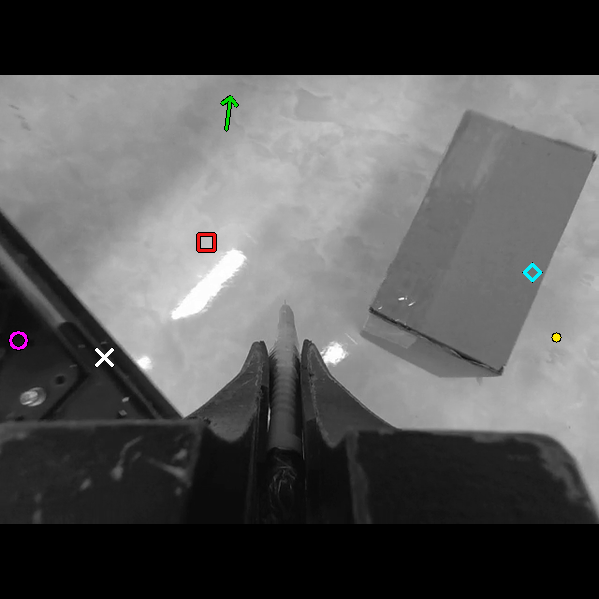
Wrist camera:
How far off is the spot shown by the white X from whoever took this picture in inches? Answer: 11.0 inches
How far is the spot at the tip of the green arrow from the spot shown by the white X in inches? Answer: 9.3 inches
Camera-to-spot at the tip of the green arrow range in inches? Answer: 12.2 inches
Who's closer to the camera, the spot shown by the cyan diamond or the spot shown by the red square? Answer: The spot shown by the cyan diamond
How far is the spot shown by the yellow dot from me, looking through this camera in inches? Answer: 9.6 inches
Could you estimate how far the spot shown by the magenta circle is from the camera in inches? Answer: 11.0 inches
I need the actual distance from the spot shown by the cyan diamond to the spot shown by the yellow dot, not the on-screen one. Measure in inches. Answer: 4.5 inches
